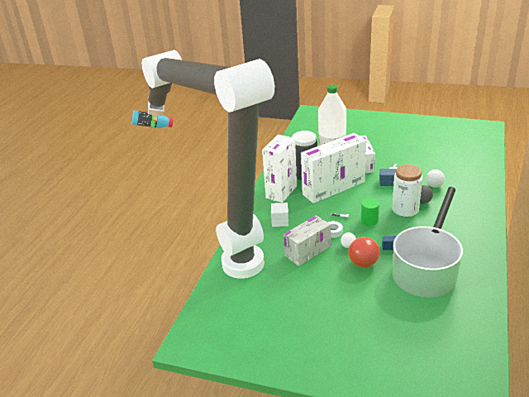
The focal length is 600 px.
Going straight from pixel <67, 330> to the bottle at <148, 120> covers 4 feet.
Of pixel <12, 8> and the block at <279, 214>, the more remote from the camera is pixel <12, 8>.
Looking at the bottle at <148, 120> and pixel <249, 107>, the camera sits closer to pixel <249, 107>.
The z-distance from the camera to the ball at <426, 194> is 6 feet.
